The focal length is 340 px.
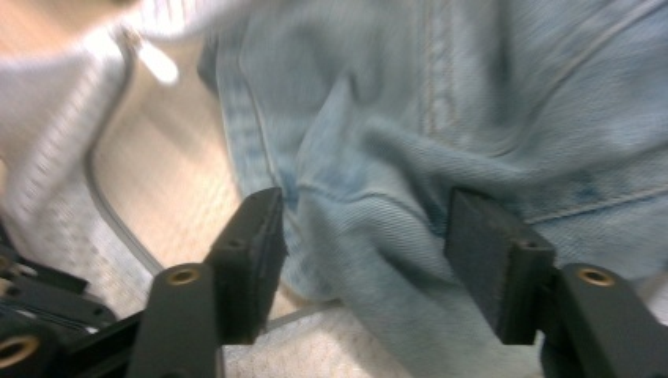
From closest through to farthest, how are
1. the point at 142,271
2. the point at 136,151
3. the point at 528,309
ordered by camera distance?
the point at 528,309 < the point at 142,271 < the point at 136,151

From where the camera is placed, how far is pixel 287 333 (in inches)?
5.66

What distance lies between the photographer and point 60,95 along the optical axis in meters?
0.18

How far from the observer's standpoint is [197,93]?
194mm

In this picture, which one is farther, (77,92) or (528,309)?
(77,92)

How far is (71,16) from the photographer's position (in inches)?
8.96

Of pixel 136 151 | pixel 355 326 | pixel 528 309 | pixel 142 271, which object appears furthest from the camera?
pixel 136 151

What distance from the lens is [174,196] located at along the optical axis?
173mm

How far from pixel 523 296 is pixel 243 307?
0.06m

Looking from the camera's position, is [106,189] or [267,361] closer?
[267,361]

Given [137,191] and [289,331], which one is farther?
[137,191]

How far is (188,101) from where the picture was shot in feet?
0.63

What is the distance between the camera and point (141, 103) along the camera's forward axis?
0.20m

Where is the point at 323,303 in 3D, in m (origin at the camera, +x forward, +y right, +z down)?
(0.138, -0.004, 0.046)

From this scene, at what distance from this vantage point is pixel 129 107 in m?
0.19

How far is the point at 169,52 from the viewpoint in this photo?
204 mm

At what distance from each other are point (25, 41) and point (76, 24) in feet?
0.11

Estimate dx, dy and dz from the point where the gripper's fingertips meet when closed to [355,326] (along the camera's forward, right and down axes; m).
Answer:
(0.018, 0.000, 0.046)

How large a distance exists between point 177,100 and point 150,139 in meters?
0.03

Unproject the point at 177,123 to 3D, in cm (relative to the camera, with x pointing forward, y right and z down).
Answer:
(18.9, -8.6, -3.6)

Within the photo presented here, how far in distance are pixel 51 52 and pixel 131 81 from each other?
0.230ft

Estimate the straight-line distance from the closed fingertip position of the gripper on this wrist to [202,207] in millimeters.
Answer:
93

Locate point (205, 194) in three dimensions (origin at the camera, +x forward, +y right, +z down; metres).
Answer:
(0.172, -0.064, 0.003)

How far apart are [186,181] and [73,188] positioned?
0.06 metres

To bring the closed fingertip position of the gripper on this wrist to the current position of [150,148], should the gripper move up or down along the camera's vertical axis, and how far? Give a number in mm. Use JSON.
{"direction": "up", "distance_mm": 28}

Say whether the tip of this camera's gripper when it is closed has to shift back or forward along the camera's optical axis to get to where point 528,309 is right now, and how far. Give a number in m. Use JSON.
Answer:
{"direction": "back", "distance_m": 0.039}
